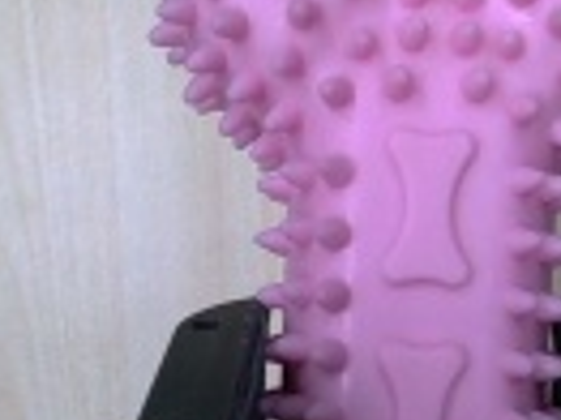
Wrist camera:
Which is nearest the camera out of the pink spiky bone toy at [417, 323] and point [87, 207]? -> the pink spiky bone toy at [417, 323]
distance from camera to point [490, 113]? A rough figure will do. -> 81mm
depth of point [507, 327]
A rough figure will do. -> 77mm
